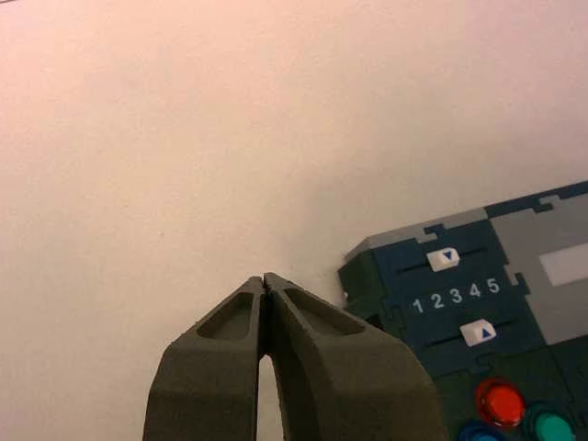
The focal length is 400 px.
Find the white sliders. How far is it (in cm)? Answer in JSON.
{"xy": [445, 260], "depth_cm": 29.3}
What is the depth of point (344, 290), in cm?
36.7
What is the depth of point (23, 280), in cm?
39.2
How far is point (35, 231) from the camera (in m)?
0.407
